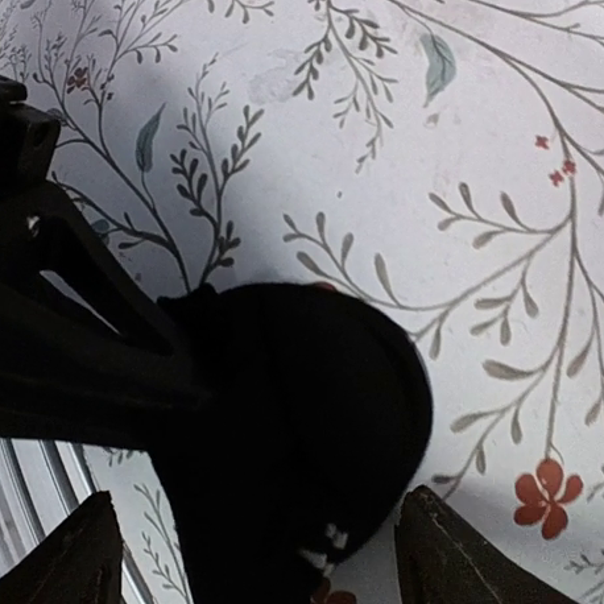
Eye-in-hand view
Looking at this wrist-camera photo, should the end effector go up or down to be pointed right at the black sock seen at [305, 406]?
up
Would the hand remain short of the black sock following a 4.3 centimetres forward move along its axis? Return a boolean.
false
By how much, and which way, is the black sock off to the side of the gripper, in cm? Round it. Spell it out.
one centimetre right
